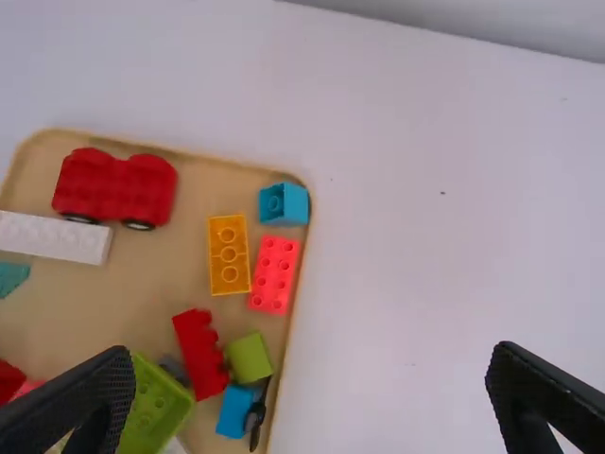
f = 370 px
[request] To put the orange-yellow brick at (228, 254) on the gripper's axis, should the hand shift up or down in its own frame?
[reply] down
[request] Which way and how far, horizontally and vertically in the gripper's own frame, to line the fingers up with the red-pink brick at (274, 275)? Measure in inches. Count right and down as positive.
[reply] -1.2, 3.8
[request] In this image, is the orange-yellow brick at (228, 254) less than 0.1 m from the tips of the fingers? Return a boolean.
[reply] false
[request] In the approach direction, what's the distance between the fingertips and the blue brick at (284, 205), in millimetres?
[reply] 212
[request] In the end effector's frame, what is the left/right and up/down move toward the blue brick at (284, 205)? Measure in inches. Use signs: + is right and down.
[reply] -0.9, 1.7
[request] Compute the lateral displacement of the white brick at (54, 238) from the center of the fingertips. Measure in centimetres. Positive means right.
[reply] -21.5
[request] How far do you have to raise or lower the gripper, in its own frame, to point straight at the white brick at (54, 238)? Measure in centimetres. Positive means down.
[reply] 6.8
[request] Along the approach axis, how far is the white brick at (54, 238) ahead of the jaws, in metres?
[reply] 0.201
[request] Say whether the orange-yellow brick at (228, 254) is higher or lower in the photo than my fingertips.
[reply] higher
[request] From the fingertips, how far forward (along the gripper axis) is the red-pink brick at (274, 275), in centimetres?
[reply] 19.1
